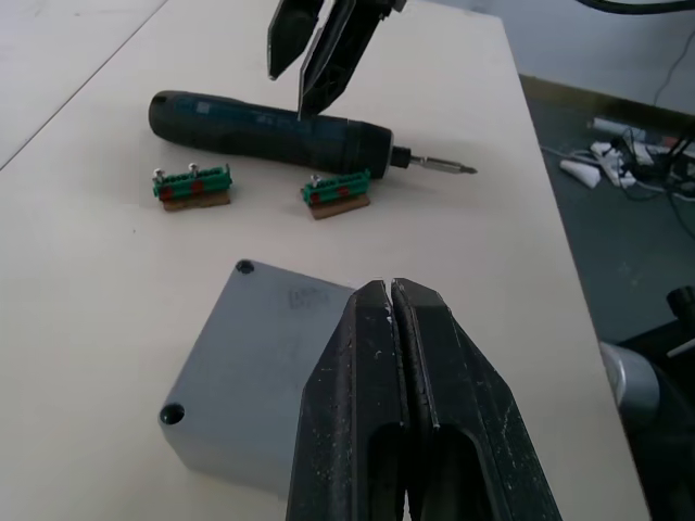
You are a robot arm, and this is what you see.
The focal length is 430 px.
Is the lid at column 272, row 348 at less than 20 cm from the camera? Yes
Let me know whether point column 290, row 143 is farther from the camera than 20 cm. Yes
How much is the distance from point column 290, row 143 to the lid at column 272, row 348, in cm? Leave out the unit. 16
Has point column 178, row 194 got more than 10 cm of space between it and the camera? Yes
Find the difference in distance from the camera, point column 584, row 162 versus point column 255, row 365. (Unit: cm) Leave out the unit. 134
